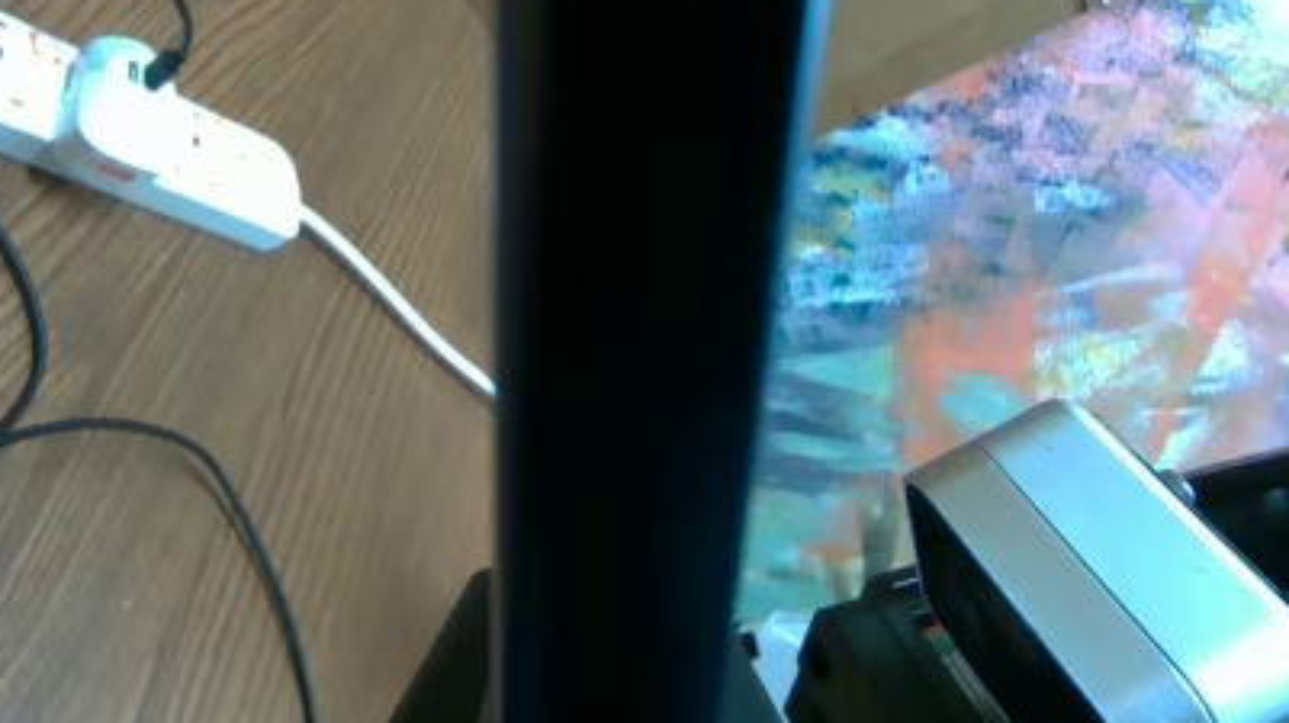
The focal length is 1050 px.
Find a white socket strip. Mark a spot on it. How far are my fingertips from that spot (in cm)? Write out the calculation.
Where the fingertips would meet: at (535, 625), depth: about 9.5 cm
White socket strip: at (46, 104), depth: about 48.1 cm
Ahead = object depth - fingertip depth = 48.1 - 9.5 = 38.6 cm
Right of the fingertips: about -23.0 cm
Down from the fingertips: about -10.4 cm
Distance = sqrt(ahead^2 + right^2 + down^2) = sqrt(38.6^2 + (-23.0)^2 + (-10.4)^2) = 46.1 cm
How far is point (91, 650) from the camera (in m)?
0.428
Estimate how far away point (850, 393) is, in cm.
118.0
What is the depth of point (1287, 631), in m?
0.107
